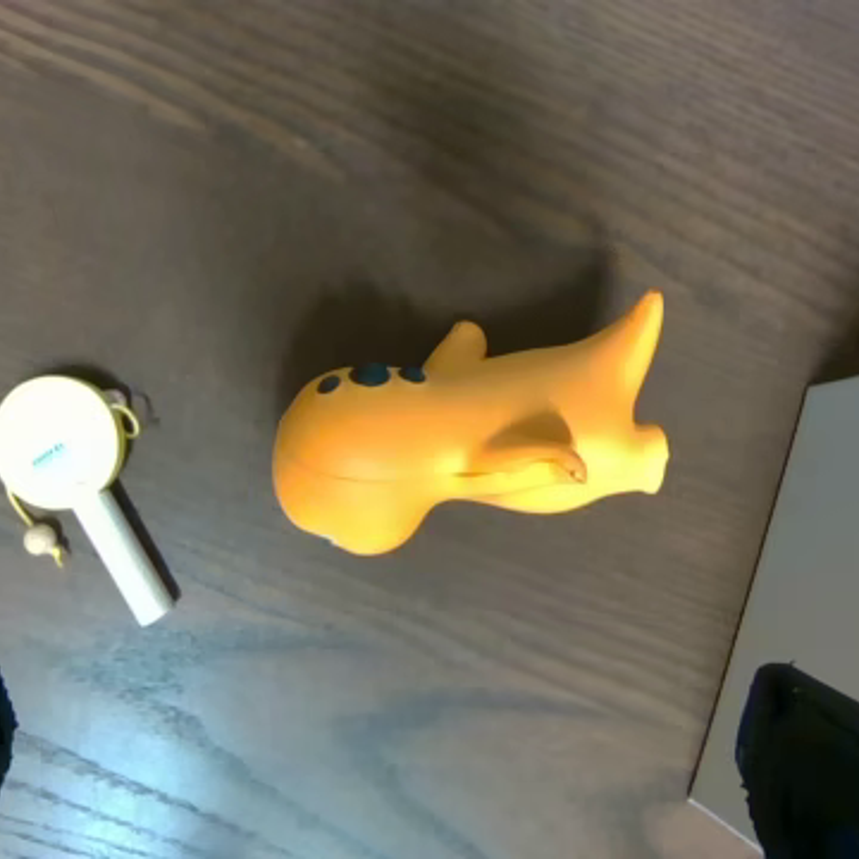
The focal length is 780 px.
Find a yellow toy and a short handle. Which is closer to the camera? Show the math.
Yellow toy: pixel (504, 430), depth ≈ 25.7 cm
Short handle: pixel (101, 514), depth ≈ 29.2 cm
Compare the depths: 25.7 < 29.2
Closer: yellow toy
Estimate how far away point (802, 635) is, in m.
0.287
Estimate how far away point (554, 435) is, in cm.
25.9
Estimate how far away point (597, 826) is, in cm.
31.6
